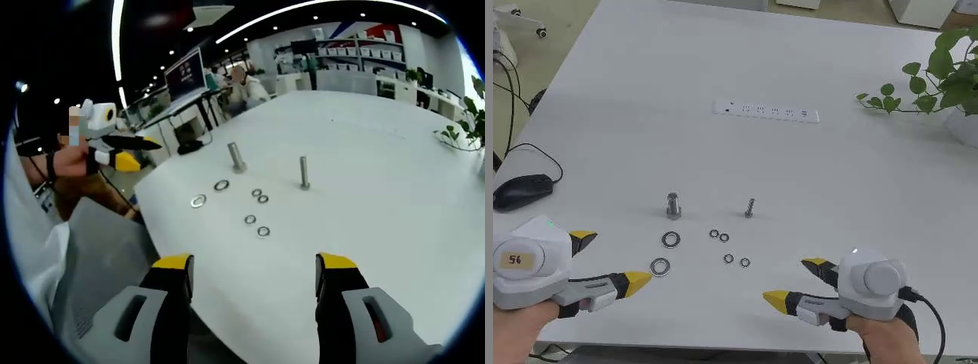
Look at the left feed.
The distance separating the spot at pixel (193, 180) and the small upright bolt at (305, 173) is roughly 27.4cm.
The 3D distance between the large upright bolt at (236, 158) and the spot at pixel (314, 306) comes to 30.0cm.
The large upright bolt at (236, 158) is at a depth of 33.9cm.
